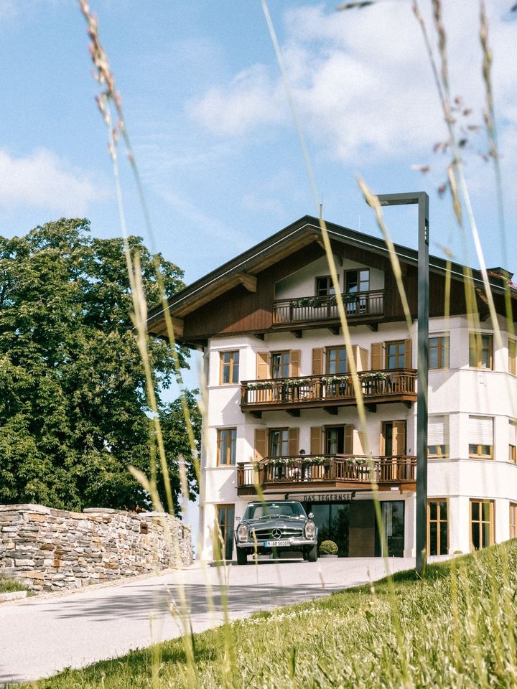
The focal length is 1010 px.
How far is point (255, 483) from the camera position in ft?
7.41

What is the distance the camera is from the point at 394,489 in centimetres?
3469

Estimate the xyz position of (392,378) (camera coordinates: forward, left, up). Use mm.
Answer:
(35500, -4685, -1193)

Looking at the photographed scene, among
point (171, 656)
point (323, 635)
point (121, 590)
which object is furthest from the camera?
point (121, 590)

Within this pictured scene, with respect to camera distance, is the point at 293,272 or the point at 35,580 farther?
the point at 293,272

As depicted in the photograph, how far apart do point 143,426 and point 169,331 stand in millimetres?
37414

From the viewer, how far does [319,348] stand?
37969 millimetres

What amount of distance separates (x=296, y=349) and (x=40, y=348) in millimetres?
10037

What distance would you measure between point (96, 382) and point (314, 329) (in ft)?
28.5

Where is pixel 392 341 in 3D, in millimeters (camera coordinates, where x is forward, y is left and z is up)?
(36781, -4854, 91)

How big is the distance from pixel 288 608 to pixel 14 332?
102 ft

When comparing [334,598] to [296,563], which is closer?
[334,598]

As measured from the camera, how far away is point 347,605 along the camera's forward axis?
34.7 ft

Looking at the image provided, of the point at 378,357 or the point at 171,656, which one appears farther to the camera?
the point at 378,357

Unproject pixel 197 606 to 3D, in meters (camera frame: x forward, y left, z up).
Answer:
(15.23, 0.91, -3.93)

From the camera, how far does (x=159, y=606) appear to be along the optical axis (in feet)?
50.7

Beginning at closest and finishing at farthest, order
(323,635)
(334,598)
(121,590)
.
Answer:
(323,635) → (334,598) → (121,590)

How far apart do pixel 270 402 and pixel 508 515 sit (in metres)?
9.33

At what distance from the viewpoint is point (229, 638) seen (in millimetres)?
2209

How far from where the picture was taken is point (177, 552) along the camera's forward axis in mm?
2162

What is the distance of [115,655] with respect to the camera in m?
9.74

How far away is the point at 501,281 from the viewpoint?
28.8 meters

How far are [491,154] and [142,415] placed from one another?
38414 mm
